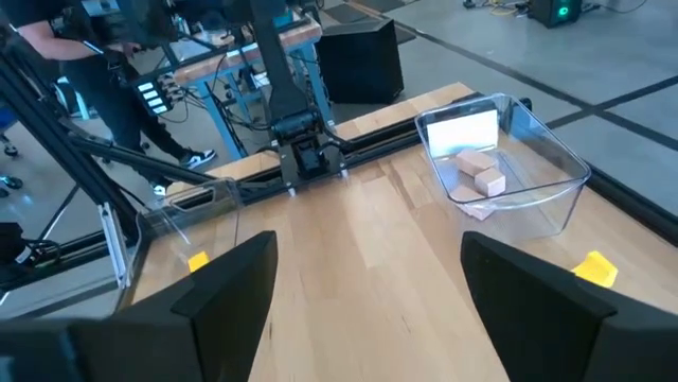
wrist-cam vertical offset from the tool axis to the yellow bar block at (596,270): down by 6.0 in
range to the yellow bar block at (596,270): 14.2 in
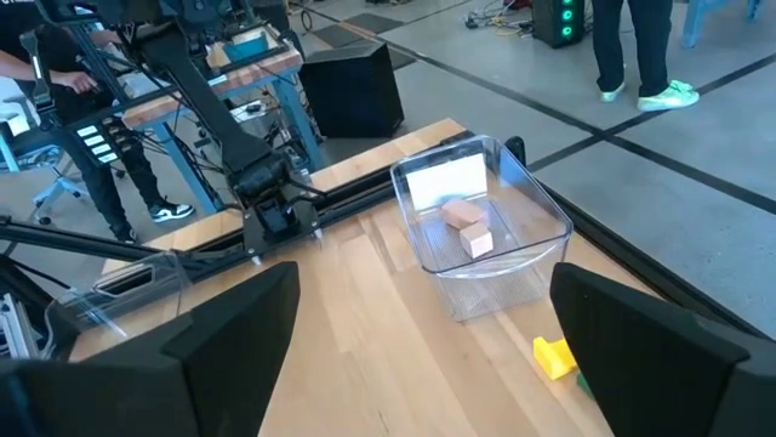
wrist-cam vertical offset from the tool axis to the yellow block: down by 7.6 in
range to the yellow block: 14.2 in
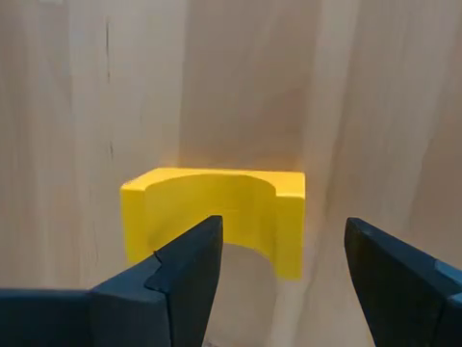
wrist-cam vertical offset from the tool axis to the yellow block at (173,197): up by 0.4 in
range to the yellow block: 4.5 in
